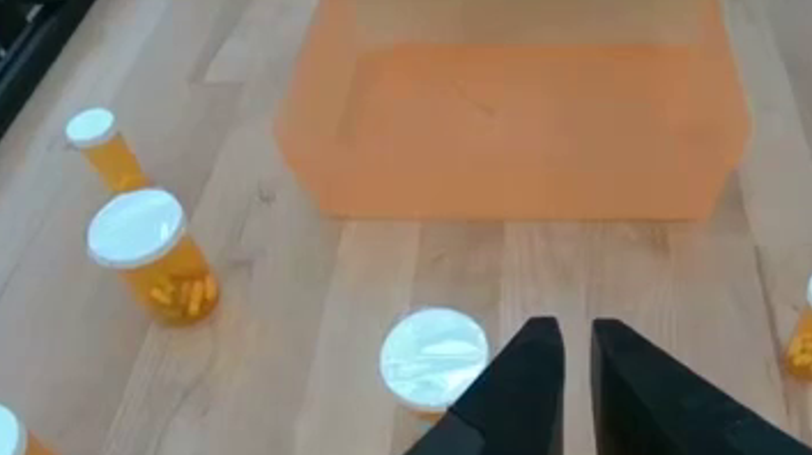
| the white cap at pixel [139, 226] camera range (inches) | 14.0 |
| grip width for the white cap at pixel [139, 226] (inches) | 1.8 |
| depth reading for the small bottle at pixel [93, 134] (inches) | 16.1 |
